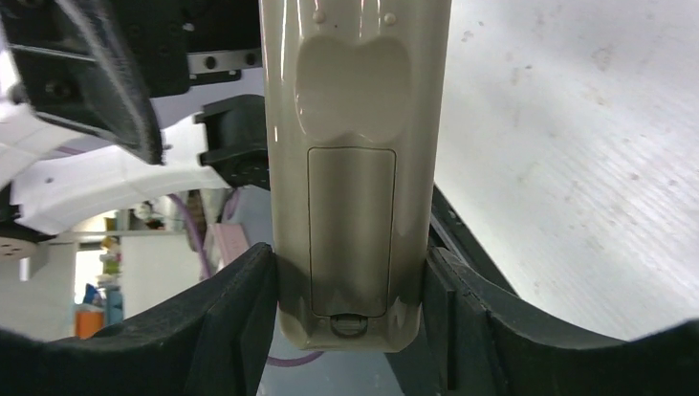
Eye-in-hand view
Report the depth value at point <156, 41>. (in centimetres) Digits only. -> 17.0
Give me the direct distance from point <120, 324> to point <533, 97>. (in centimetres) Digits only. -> 27.1
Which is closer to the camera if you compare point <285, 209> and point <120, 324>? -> point <120, 324>
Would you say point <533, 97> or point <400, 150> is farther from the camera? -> point <533, 97>
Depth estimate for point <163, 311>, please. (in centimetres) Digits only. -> 8.5
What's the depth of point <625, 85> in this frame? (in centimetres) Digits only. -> 22.2
